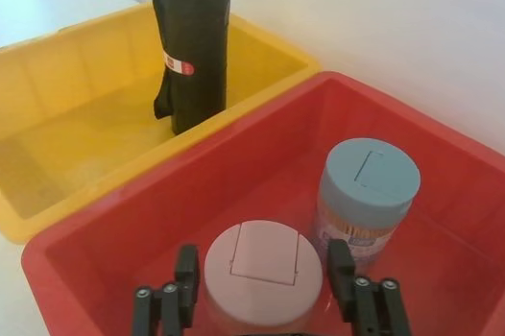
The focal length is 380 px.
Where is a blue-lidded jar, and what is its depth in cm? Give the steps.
Location: (369, 184)
Edges: (319, 192), (406, 212)
Span in the image = √((406 − 319)² + (212 − 192)²) = 89 px
True span ≈ 4.4 cm
Depth = focal length × true span ÷ span in the image = 380 × 4.4 ÷ 89 = 18.8 cm
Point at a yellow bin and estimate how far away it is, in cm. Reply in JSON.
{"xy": [49, 126], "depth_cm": 32.5}
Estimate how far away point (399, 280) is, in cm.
24.2
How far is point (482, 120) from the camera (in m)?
0.268
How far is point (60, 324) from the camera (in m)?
0.150
